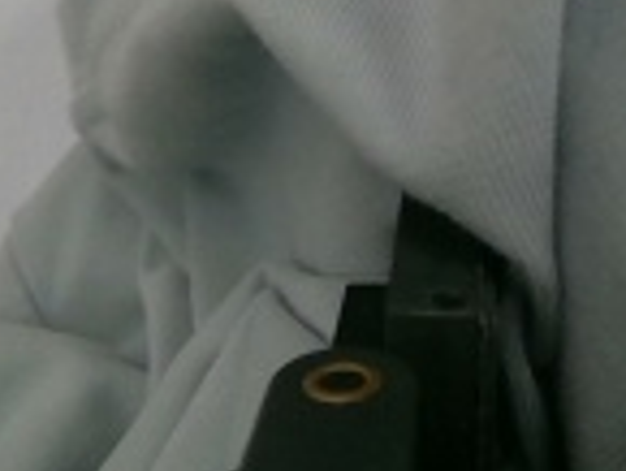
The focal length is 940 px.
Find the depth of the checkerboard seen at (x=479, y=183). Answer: I can't tell, because I don't see any checkerboard.
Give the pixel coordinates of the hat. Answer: I can't see the hat here.
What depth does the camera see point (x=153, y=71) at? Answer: About 142 millimeters.
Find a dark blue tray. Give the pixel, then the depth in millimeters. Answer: This photo doesn't show any dark blue tray.
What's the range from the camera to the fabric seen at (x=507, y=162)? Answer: 83 millimeters.
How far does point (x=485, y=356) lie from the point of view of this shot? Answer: About 81 millimeters.
